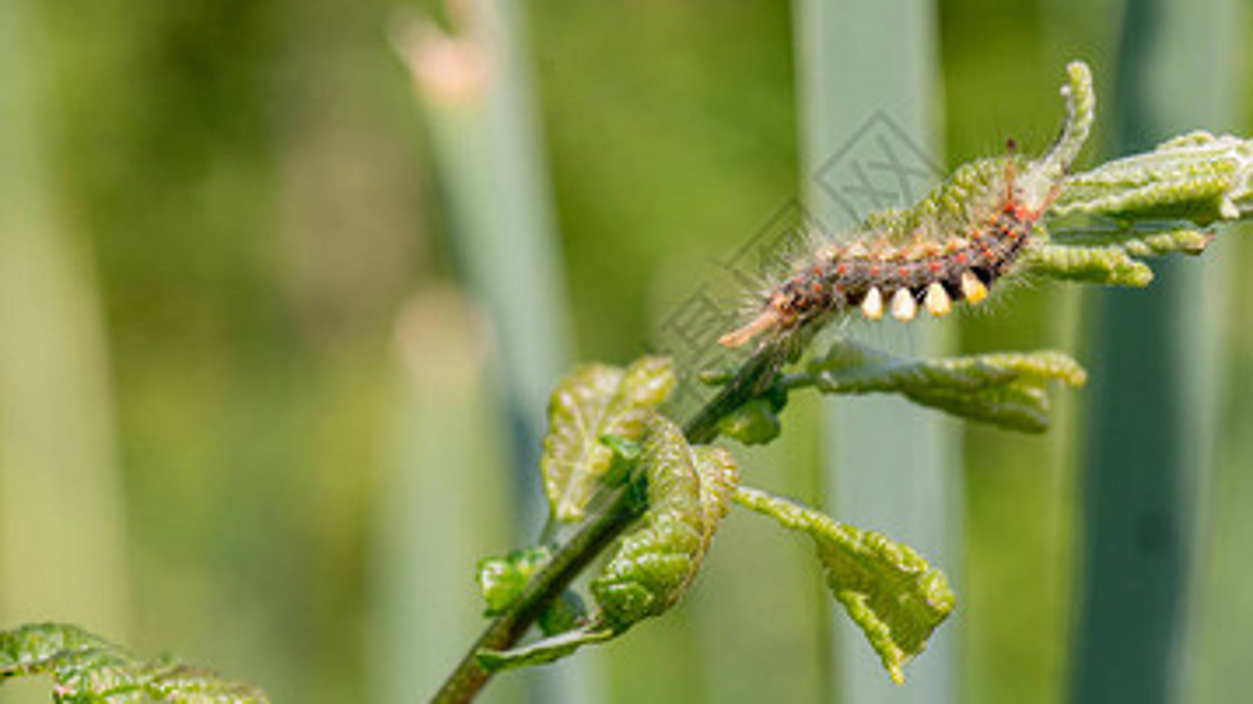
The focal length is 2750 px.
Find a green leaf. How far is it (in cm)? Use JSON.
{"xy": [953, 383], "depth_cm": 19.1}
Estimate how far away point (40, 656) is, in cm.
19.0
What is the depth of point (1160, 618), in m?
0.245
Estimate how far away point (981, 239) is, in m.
0.184
